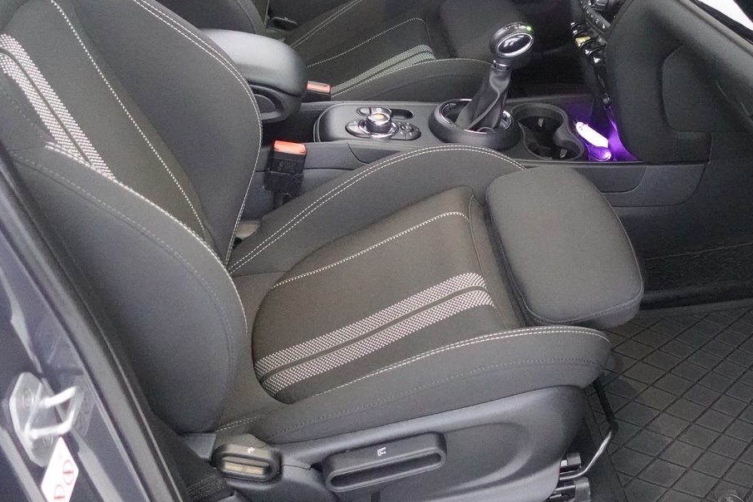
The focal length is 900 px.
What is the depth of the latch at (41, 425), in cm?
66.9
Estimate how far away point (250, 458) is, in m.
1.016
